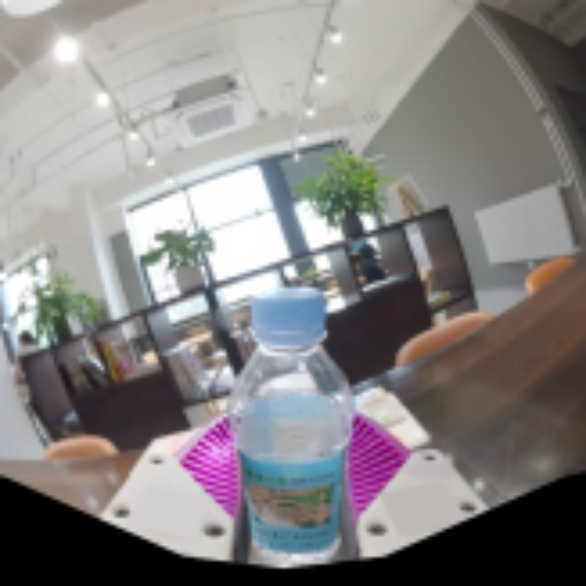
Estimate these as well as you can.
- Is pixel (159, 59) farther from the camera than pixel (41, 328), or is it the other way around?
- pixel (159, 59)
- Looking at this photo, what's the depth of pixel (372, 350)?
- 1.63 m
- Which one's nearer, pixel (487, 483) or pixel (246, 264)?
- pixel (487, 483)
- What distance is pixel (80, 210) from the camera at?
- 4.92 m
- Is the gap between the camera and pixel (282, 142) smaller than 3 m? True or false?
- false
